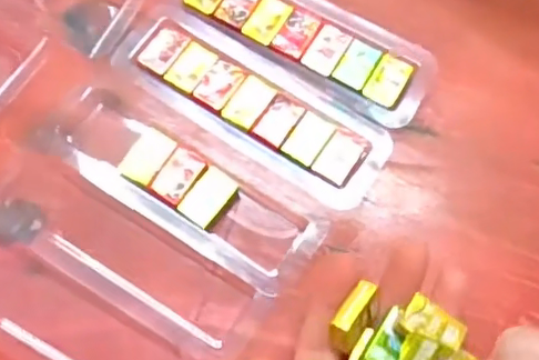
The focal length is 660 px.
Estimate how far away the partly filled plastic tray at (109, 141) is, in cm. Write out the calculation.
Edges: (57, 118), (303, 265)
True size ≈ 13.2 cm
Size in the image = √((303 - 57)² + (265 - 118)²) = 287 px
Depth = focal length × true size / size in the image = 660 × 13.2 / 287 = 30.4 cm
